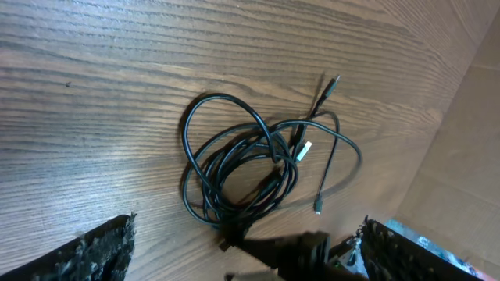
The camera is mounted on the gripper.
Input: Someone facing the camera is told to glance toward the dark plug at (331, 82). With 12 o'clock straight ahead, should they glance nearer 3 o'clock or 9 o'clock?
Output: 9 o'clock.
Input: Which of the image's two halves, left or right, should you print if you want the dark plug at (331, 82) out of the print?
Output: Left.
